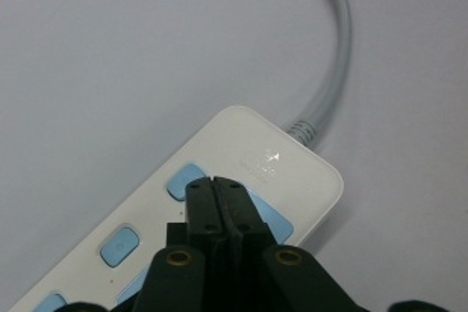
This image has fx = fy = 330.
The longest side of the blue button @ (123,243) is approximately 0.7 in.
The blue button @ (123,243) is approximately 0.5 in in width.
